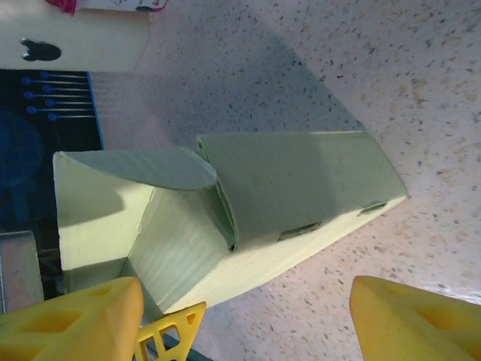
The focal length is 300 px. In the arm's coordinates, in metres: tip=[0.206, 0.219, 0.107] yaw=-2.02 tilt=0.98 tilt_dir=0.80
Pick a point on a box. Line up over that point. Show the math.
Box: at (301, 189)
Where the gripper would land: (402, 229)
Gap right in the picture: about -0.005 m
Gap up in the picture: about 0.029 m
Picture right, in the arm's axes = (cos(yaw), sin(yaw)) = (cos(-2.02), sin(-2.02)) = (-0.434, -0.901)
Picture up, in the arm's axes = (-sin(yaw), cos(yaw)) = (0.901, -0.434)
Move = gap right * picture right + gap up * picture up = -0.005 * (-0.434, -0.901) + 0.029 * (0.901, -0.434) = (0.028, -0.008) m
Target = tip + move = (0.206, 0.219) + (0.028, -0.008) = (0.234, 0.211) m
Distance to move = sqrt(0.028^2 + (-0.008)^2) = 0.029 m
Lined up before moving (within 0.02 m)? 0.029 >= 0.02, so no
